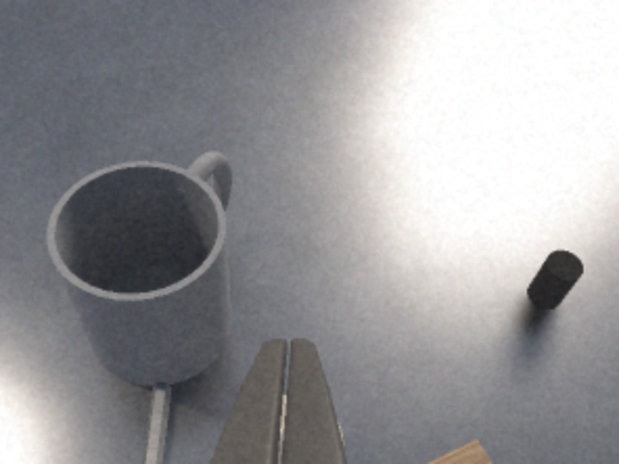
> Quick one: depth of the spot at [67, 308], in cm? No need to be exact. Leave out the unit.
34
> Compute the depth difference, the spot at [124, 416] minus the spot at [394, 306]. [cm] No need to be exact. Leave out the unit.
-5
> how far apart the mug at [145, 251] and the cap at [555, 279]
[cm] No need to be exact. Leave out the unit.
21
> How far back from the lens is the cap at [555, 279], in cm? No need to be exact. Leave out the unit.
34
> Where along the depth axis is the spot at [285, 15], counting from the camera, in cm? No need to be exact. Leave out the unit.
50
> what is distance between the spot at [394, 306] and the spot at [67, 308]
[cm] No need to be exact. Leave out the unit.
17
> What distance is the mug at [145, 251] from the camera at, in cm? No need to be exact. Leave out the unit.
34
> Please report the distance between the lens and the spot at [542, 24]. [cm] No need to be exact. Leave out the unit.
52
